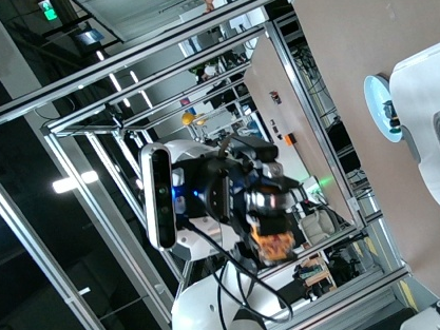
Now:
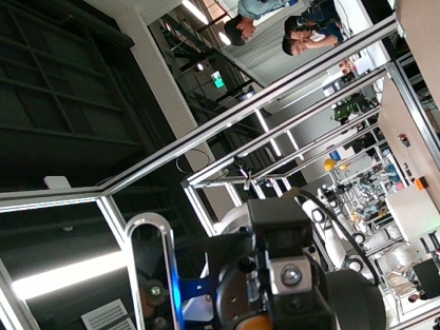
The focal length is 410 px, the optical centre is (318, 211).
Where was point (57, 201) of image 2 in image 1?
out of view
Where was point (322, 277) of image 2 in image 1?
moved
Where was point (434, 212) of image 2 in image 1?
[300, 166]
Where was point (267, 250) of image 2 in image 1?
moved
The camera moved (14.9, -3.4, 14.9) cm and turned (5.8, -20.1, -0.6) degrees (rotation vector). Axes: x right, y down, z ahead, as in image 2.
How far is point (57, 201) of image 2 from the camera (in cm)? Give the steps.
Same point in image 1: out of view, so can't triangulate
Estimated depth ≈ 131.5 cm
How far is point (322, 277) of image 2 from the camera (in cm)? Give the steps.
Same point in image 1: it moved, so can't triangulate
Estimated depth ≈ 28.2 cm
